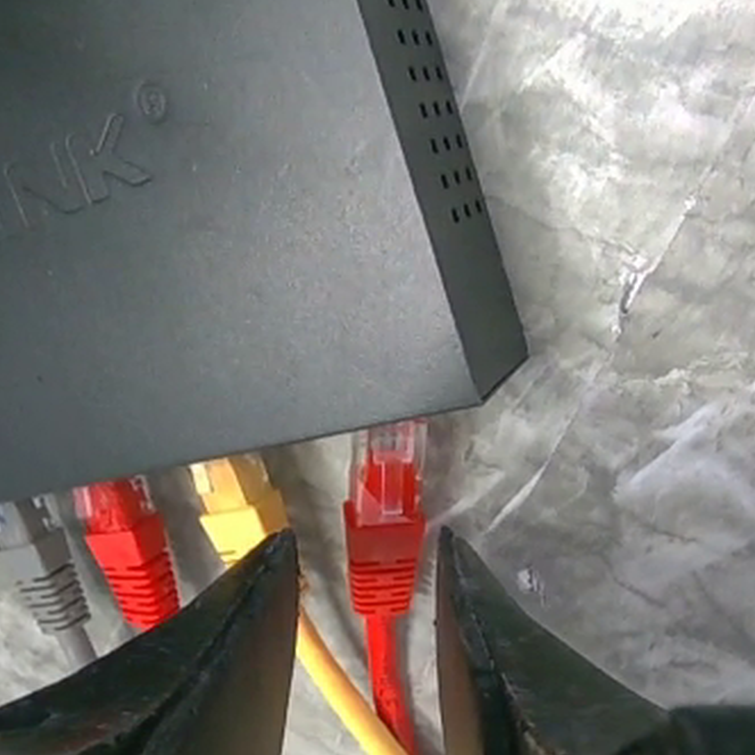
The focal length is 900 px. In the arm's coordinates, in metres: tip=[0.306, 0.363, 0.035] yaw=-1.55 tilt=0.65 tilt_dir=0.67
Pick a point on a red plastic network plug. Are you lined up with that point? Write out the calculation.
Red plastic network plug: pixel (128, 540)
Where the gripper would land, going straight down: (382, 538)
Error right in the picture: about -0.051 m
Error up in the picture: about -0.009 m
Picture right, in the arm's axes = (cos(yaw), sin(yaw)) = (cos(-1.55), sin(-1.55)) = (0.021, -1.000)
Picture up, in the arm's axes = (-sin(yaw), cos(yaw)) = (1.000, 0.021)
Move = error right * picture right + error up * picture up = -0.051 * (0.021, -1.000) + (-0.009) * (1.000, 0.021) = (-0.010, 0.051) m
New position = tip + move = (0.306, 0.363) + (-0.010, 0.051) = (0.296, 0.414) m
Distance to move = sqrt((-0.010)^2 + 0.051^2) = 0.052 m
Lined up (within 0.02 m)? 0.052 >= 0.02, so no
